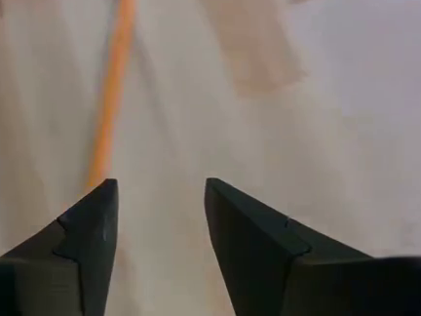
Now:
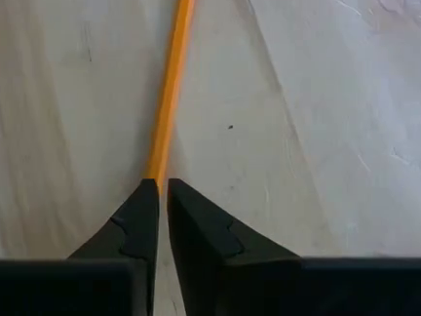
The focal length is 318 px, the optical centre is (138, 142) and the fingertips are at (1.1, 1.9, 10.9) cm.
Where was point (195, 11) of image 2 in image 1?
[121, 87]
